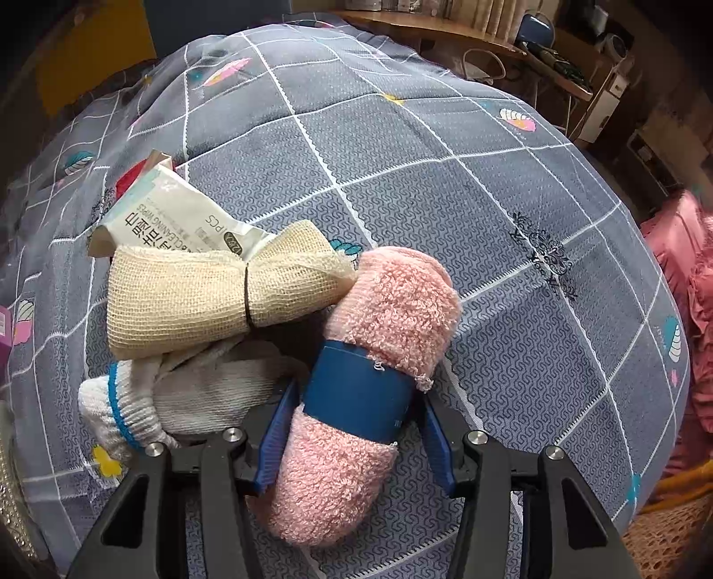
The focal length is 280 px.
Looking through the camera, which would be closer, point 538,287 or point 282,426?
point 282,426

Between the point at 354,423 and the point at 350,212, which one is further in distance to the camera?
the point at 350,212

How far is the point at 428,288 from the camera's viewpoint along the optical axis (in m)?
0.10

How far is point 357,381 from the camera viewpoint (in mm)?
90

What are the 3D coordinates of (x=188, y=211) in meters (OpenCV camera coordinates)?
(-0.088, -0.053, 0.120)

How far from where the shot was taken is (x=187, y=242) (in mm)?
119

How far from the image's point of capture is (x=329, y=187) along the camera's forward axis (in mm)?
170

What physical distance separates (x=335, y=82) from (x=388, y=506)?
353 mm

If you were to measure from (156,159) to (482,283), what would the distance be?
0.23 metres

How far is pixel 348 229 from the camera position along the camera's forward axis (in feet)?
0.52

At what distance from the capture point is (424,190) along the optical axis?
0.17 meters

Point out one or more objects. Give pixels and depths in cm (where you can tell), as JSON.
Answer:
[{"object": "wipes pack", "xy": [169, 218], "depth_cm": 11.4}, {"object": "blue band", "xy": [366, 392]}, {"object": "beige mesh cloth roll", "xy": [214, 293]}]

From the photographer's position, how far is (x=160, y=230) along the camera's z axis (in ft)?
0.36

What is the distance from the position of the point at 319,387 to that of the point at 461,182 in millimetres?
177

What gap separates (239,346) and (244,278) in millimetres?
29

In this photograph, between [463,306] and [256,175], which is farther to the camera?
[256,175]

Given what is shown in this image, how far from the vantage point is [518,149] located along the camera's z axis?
0.673ft

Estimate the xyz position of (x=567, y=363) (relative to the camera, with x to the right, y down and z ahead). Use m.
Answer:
(0.133, 0.033, 0.131)
